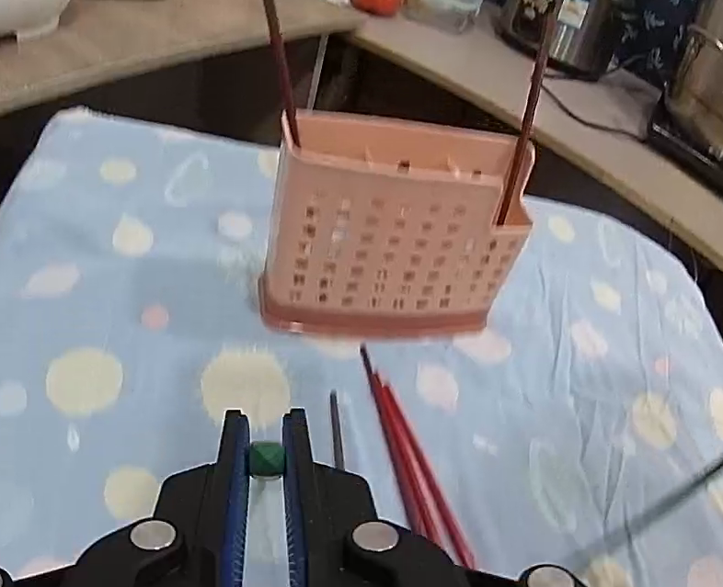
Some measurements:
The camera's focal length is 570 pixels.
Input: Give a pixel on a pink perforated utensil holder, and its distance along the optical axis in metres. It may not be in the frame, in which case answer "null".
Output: x=394, y=243, 0.377 meters
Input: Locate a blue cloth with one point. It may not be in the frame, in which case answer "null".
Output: x=99, y=326
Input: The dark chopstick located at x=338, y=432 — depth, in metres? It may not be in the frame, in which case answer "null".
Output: About 0.366 meters.
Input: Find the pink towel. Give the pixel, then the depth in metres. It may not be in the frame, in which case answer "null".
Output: null
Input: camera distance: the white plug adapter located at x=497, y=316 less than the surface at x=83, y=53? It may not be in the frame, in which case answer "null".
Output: null
